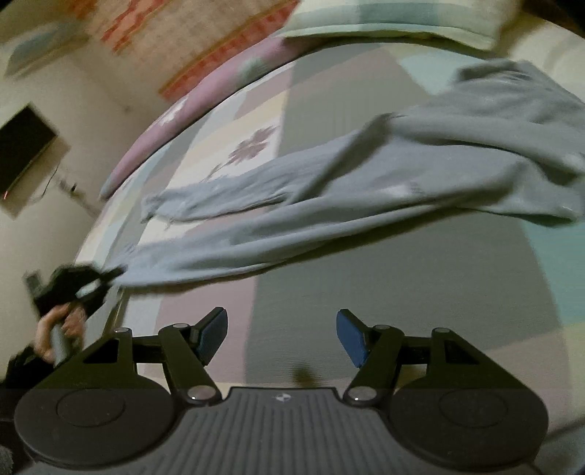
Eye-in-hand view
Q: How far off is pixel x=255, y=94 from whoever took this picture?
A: 68.7 centimetres from the camera.
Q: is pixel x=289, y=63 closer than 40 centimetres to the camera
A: No
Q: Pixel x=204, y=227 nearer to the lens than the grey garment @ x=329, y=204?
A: No
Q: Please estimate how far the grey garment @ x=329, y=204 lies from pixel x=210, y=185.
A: Somewhere around 28.5 centimetres.
